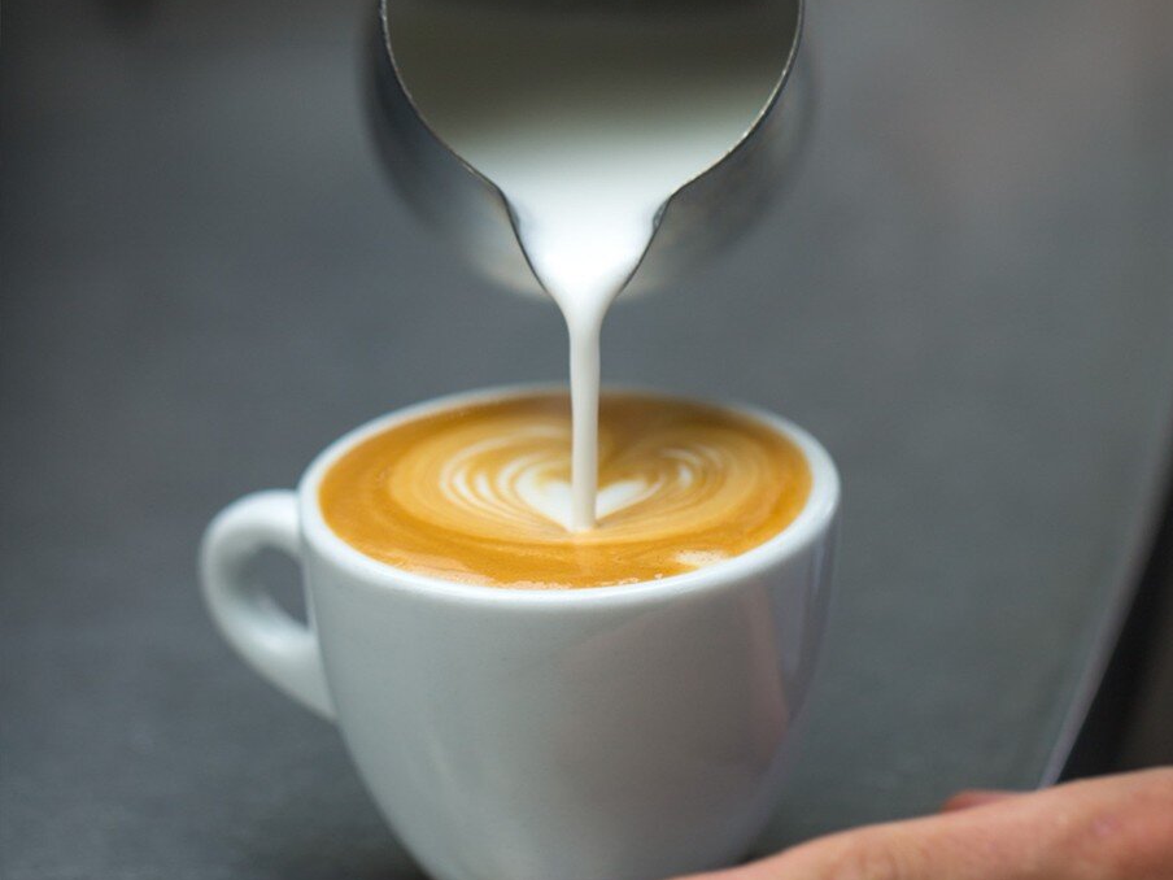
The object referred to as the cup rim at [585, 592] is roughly 90 mm long.
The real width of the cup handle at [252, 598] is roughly 19 mm.
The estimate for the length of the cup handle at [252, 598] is 42 mm.
